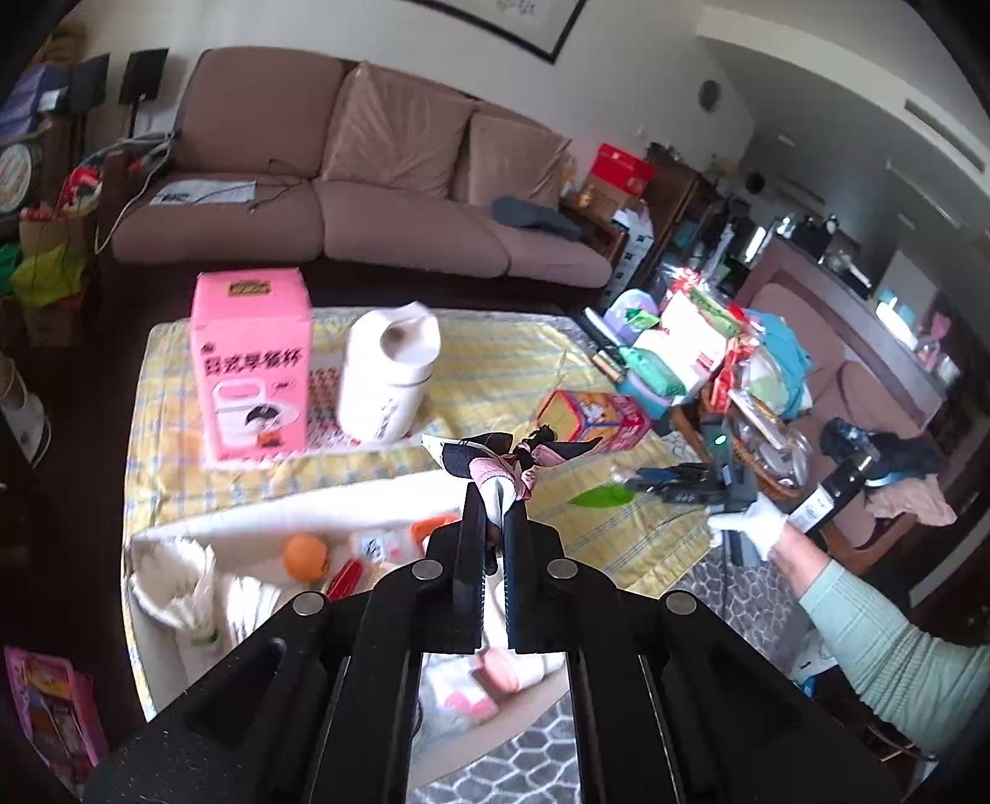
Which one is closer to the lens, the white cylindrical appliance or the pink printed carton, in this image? pink printed carton
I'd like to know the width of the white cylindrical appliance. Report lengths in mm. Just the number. 84
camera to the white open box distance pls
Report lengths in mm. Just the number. 190
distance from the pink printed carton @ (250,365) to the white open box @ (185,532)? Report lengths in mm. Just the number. 138
